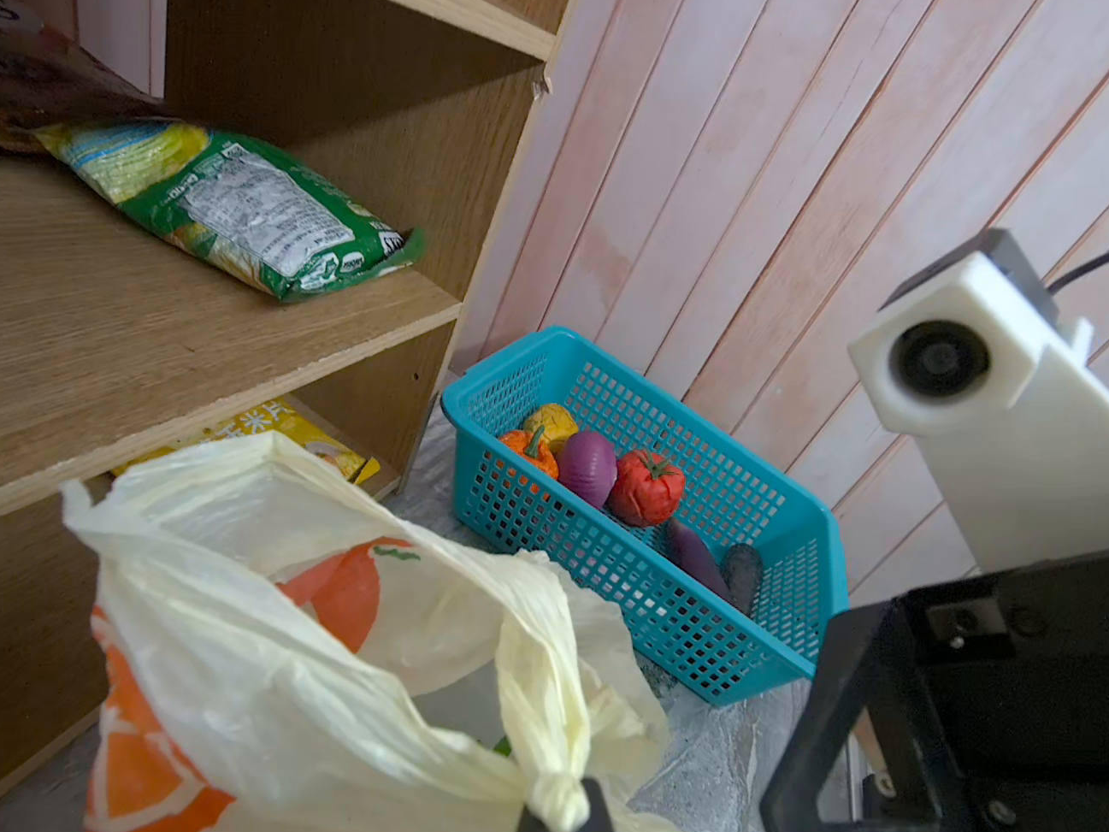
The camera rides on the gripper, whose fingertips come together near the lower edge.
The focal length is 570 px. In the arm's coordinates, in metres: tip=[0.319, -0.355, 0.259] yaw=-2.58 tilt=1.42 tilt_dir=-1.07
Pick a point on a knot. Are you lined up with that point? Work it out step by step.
Knot: at (562, 794)
Where the gripper would land if lowered vertically: (556, 817)
Error right in the picture: about -0.002 m
Error up in the picture: about -0.002 m
Picture right, in the arm's axes = (cos(yaw), sin(yaw)) = (cos(-2.58), sin(-2.58)) = (-0.846, -0.533)
Picture up, in the arm's axes = (-sin(yaw), cos(yaw)) = (0.533, -0.846)
Move = error right * picture right + error up * picture up = -0.002 * (-0.846, -0.533) + (-0.002) * (0.533, -0.846) = (0.001, 0.003) m
Target = tip + move = (0.319, -0.355) + (0.001, 0.003) = (0.320, -0.352) m
Distance to move = sqrt(0.001^2 + 0.003^2) = 0.003 m
Lined up (within 0.02 m)? 0.003 < 0.02, so yes
